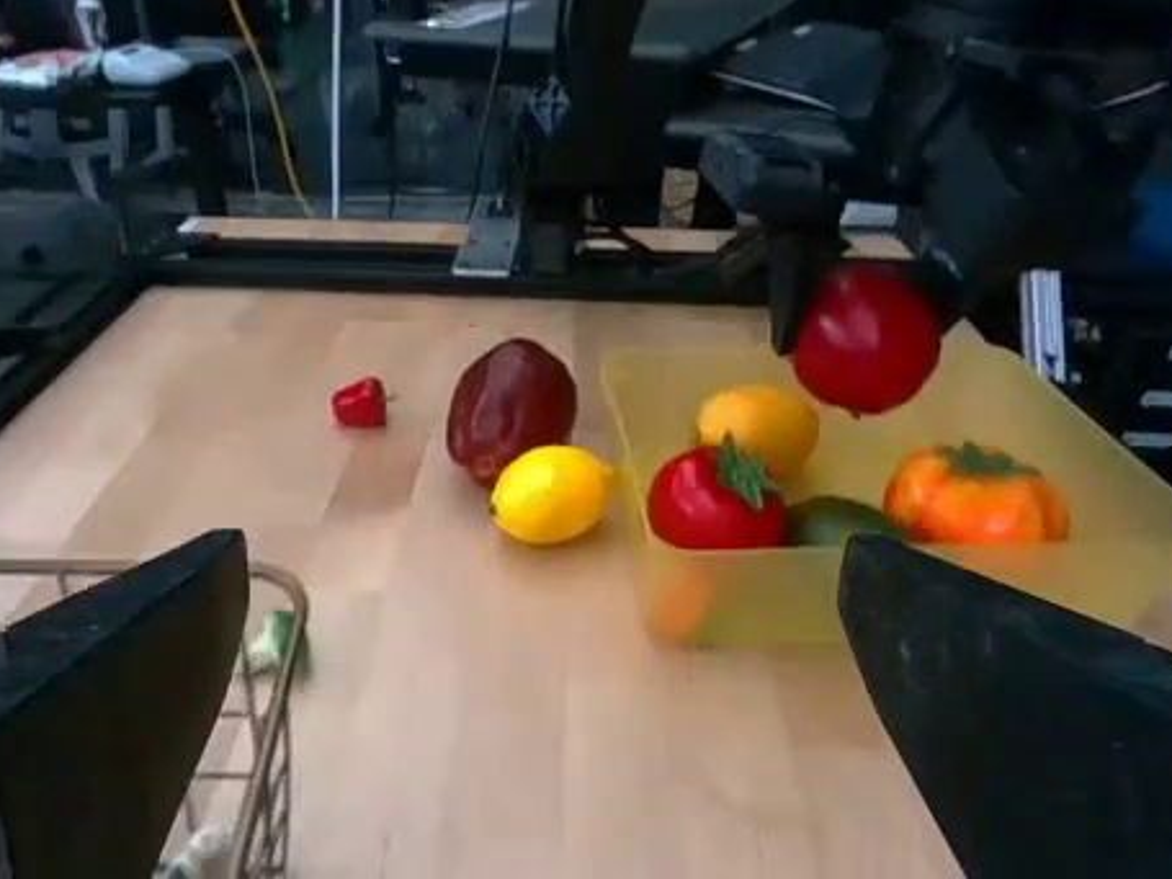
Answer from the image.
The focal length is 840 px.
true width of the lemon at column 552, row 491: 6 centimetres
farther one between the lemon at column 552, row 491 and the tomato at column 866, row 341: the lemon
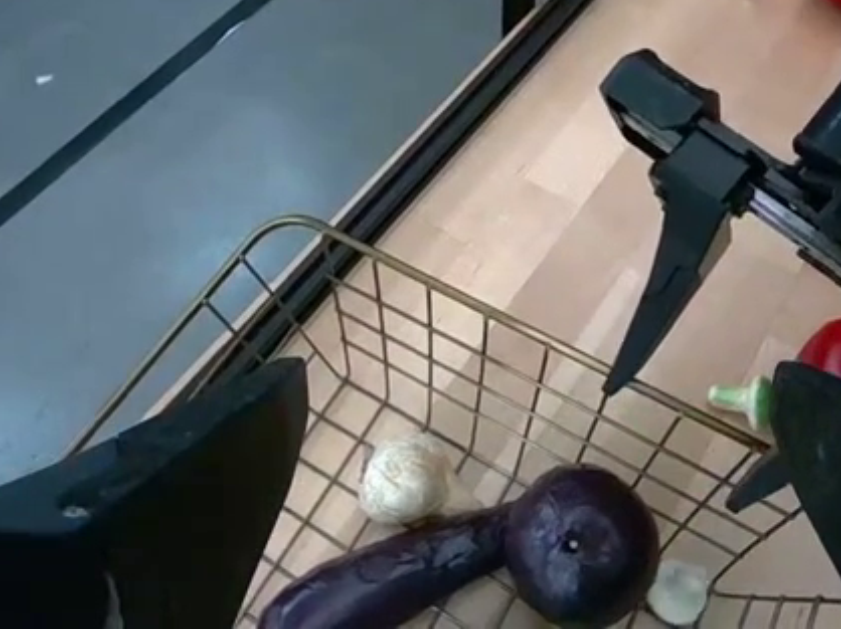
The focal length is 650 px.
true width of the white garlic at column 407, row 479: 5 centimetres
